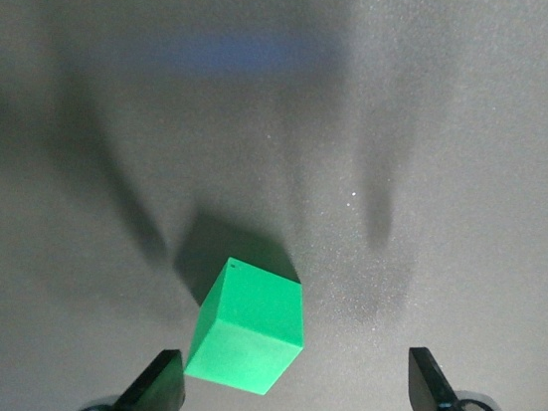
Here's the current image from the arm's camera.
In its own frame, the gripper should go toward the green cube seen at [249, 333] by 1.4 cm to the left and 2.9 cm up.
Along the camera's viewing axis, the green cube seen at [249, 333] is 13.2 cm out.
